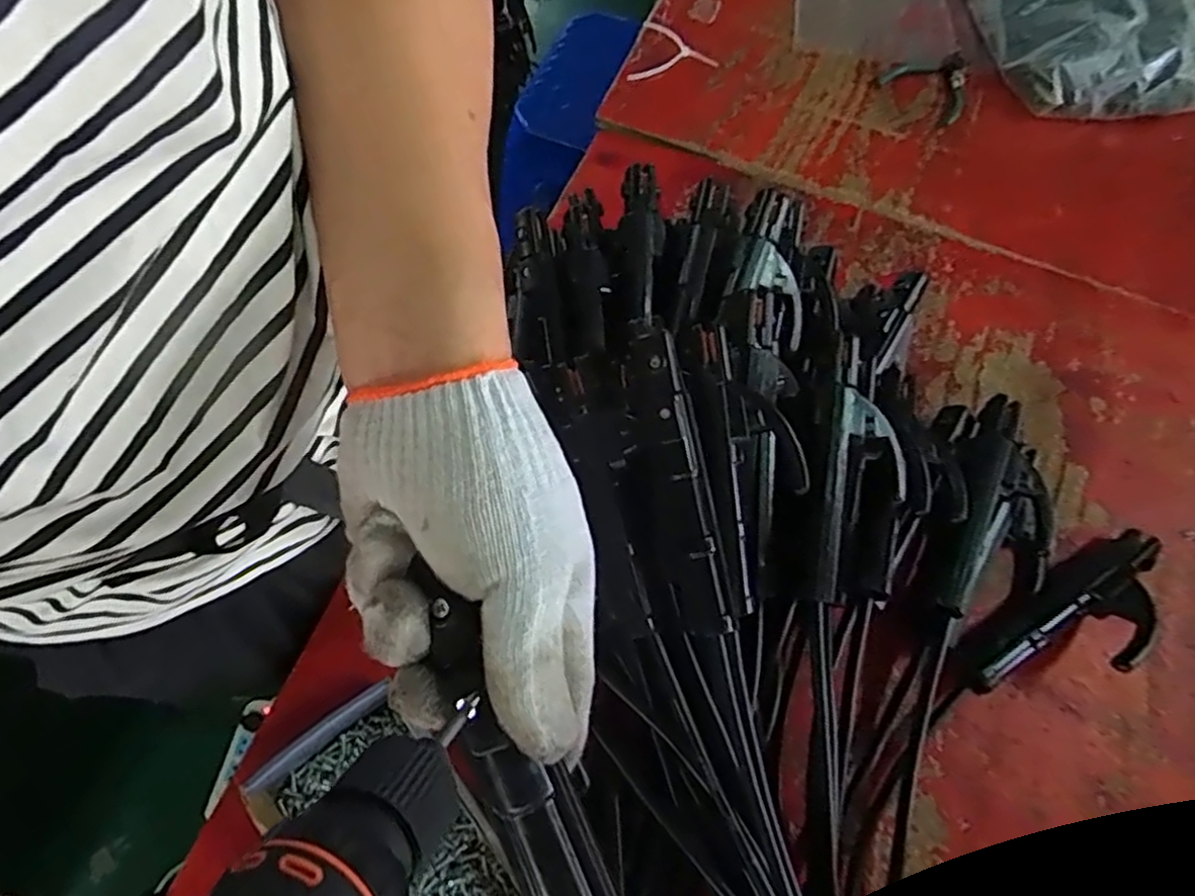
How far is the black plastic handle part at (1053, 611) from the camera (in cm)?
53.7
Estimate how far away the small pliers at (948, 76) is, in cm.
80.7
